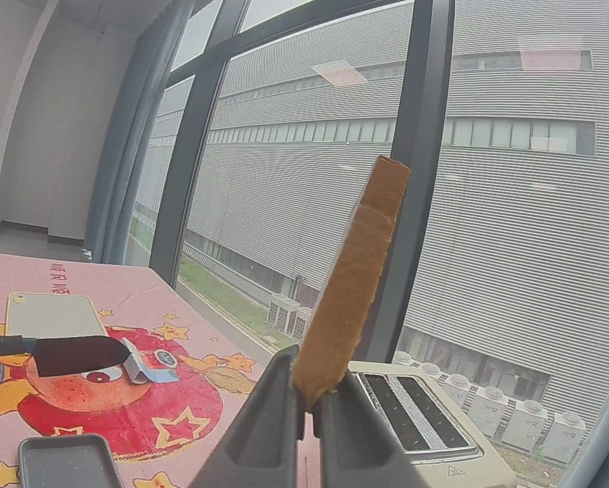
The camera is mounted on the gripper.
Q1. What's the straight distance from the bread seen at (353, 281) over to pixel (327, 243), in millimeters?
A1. 907 mm

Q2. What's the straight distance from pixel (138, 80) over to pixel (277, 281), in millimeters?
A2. 2413 mm

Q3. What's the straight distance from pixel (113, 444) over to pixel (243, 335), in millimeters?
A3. 954 mm

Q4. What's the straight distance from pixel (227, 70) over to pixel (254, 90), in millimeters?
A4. 463 mm

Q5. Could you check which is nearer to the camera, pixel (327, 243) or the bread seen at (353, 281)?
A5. the bread seen at (353, 281)

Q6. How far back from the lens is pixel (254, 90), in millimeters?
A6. 1375 mm

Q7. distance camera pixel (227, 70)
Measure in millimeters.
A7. 1632 mm

